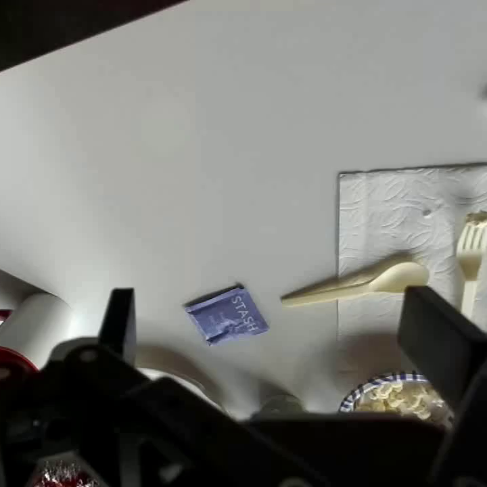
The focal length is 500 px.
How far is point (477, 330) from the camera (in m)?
0.129
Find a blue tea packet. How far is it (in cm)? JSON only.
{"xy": [227, 315], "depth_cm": 55.9}
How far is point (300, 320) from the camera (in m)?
0.549
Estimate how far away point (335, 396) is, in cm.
59.6
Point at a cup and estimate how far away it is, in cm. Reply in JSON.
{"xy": [31, 332], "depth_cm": 53.5}
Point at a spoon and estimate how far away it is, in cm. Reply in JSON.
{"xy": [360, 287], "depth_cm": 50.1}
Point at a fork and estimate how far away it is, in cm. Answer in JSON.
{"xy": [471, 253], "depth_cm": 46.1}
